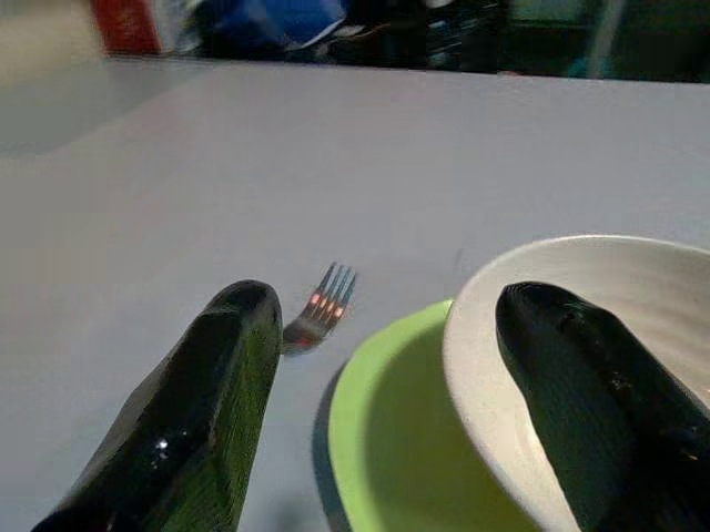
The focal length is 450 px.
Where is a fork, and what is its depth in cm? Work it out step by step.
Pixel: (322, 307)
Edge pixels: (307, 302), (336, 323)
Apparent size = √((336 - 307)² + (323 - 302)²) = 36 px
Real size ≈ 2.2 cm
Depth = focal length × real size / apparent size = 450 × 2.2 / 36 = 27.5 cm
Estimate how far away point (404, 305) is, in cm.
26.9
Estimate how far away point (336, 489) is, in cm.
19.1
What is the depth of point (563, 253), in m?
0.204
